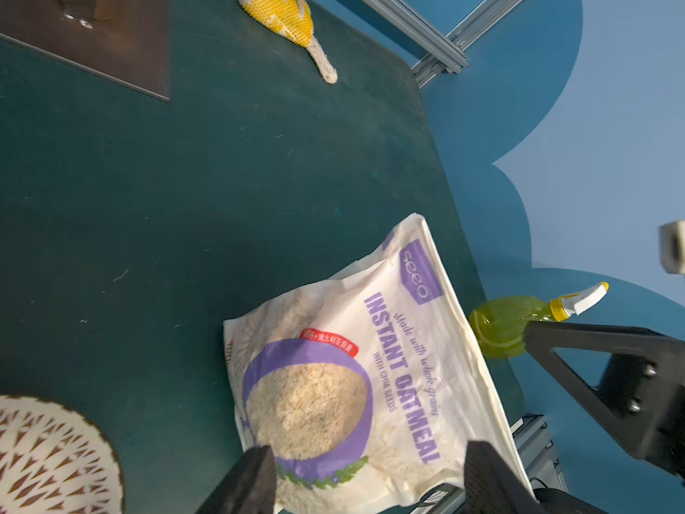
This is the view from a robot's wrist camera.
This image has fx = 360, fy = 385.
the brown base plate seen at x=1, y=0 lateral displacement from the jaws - Left: 0.27 m.
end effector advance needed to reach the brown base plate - 0.24 m.
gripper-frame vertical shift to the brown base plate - Up: 0.12 m.
